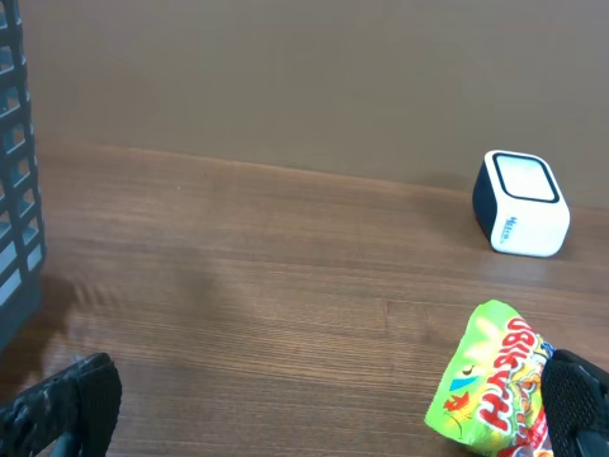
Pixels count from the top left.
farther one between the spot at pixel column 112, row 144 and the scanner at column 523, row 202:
The spot at pixel column 112, row 144
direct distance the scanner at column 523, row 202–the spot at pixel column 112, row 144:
578 mm
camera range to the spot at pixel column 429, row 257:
457 mm
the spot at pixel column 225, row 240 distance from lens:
449 mm
